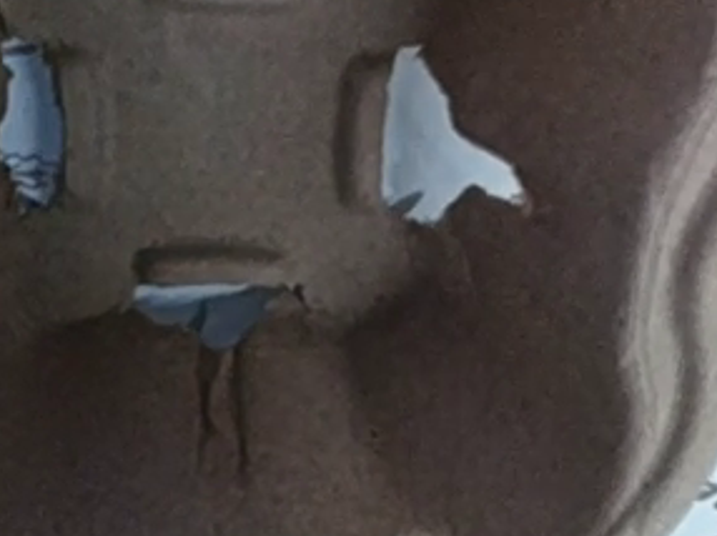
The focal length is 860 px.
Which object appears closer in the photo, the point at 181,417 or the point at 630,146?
the point at 630,146

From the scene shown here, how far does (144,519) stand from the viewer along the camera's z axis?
88 mm

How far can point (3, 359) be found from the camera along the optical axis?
93 mm

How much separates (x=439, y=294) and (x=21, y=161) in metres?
0.055

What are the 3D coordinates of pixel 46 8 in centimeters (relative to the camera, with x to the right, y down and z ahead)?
(-3.5, -3.0, 8.9)

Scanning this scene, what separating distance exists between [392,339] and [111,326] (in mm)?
35

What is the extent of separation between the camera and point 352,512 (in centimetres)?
9.3

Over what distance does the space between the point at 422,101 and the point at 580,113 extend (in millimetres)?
33

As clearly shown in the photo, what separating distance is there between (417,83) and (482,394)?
40 millimetres

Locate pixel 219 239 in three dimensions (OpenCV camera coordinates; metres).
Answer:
(-0.017, -0.004, 0.106)

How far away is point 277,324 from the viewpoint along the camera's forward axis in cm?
11.0

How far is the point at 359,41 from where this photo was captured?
0.100 metres

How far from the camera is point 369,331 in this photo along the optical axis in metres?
0.110

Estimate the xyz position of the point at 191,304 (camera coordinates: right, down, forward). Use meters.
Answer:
(-0.022, 0.005, 0.110)

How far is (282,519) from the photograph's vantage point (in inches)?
3.57

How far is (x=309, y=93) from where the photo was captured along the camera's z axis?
0.102m

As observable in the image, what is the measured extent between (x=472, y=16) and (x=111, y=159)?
46mm

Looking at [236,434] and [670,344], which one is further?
[236,434]

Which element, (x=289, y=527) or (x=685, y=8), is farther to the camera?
(x=289, y=527)

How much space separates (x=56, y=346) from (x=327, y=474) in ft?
0.120

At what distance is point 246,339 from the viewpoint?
4.22 inches
